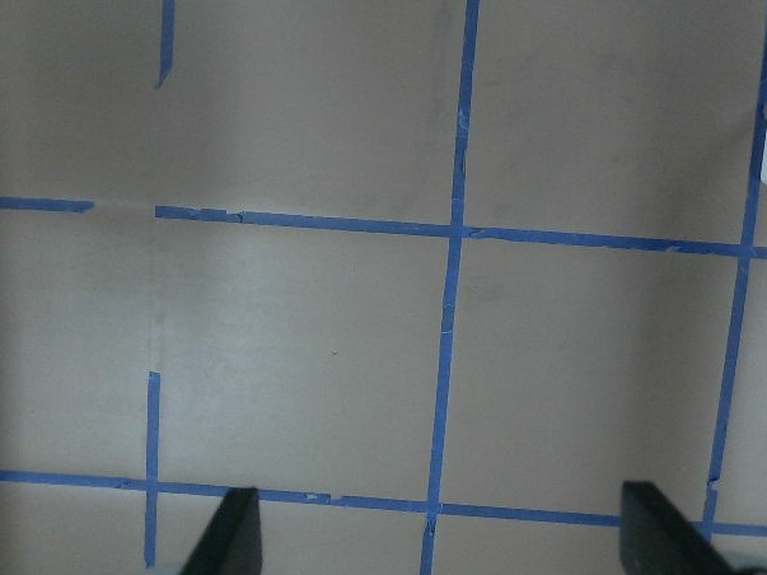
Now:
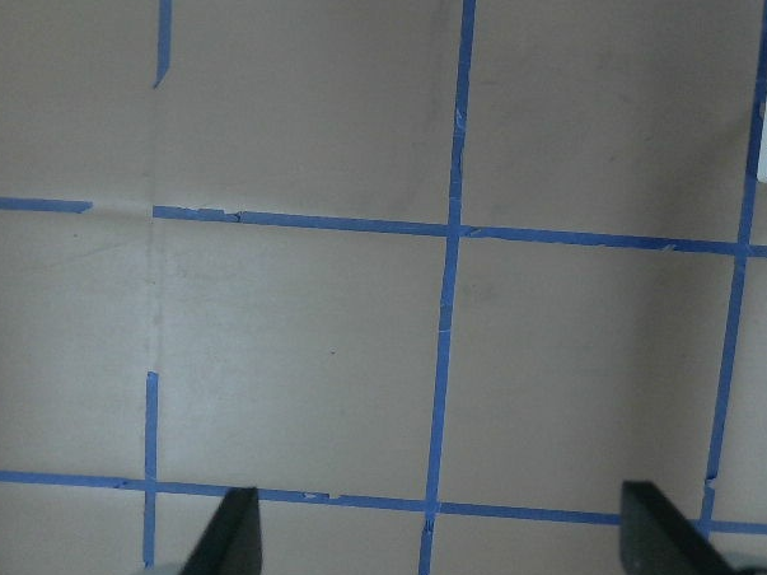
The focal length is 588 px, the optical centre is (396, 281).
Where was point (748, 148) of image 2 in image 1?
[752, 149]
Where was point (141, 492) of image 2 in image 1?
[143, 492]
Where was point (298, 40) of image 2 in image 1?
[301, 40]
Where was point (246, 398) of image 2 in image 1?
[247, 399]
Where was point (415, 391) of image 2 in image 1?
[417, 392]
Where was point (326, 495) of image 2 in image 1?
[327, 496]
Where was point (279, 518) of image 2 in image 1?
[279, 518]
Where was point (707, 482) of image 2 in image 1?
[710, 484]
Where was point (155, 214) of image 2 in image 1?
[158, 214]
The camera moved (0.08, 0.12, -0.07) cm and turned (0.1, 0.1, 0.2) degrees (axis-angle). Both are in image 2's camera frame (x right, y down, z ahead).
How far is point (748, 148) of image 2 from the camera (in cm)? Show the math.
In image 1: (752, 149)
Lens distortion: small
With the camera's turn undone = (752, 149) rotated by (-0.1, -0.1, -0.2) degrees = (750, 149)
Shift in x = 750 - 748 = 2 px, too small to triangulate
Estimated depth ≈ 47.9 cm
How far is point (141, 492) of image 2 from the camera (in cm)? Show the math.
In image 1: (143, 492)
Lens distortion: small
With the camera's turn undone = (143, 492) rotated by (-0.1, -0.1, -0.2) degrees = (142, 494)
Shift in y = 494 - 492 = 2 px, too small to triangulate
Estimated depth ≈ 51.9 cm
